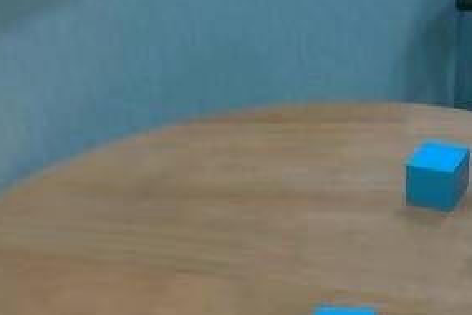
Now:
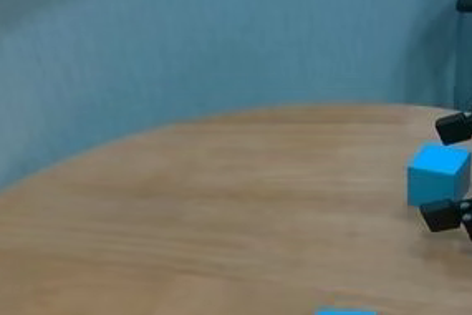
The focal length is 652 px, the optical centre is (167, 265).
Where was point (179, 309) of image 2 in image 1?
[180, 307]
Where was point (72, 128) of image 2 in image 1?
[72, 128]
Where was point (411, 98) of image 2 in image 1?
[411, 97]
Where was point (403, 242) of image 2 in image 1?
[402, 240]
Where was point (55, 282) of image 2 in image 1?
[56, 282]
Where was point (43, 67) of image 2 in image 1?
[44, 68]
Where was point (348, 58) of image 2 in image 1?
[348, 57]
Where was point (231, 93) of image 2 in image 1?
[230, 93]
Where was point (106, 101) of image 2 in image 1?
[106, 102]
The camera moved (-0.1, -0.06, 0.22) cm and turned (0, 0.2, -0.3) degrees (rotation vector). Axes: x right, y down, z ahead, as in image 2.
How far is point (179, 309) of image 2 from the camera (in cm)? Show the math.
Match in image 1: (180, 307)
Lens distortion: small
Corrected for the turn = (180, 307) rotated by (0, -0.2, 0.3) degrees = (178, 307)
Parallax in y = 307 - 309 = -2 px, too small to triangulate
Depth ~ 40.1 cm
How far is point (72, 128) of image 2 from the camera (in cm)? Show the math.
Match in image 1: (72, 128)
Lens distortion: small
Corrected for the turn = (72, 128) rotated by (0, -0.2, 0.3) degrees = (70, 127)
Parallax in x = 70 - 72 = -2 px, too small to triangulate
Depth ~ 63.2 cm
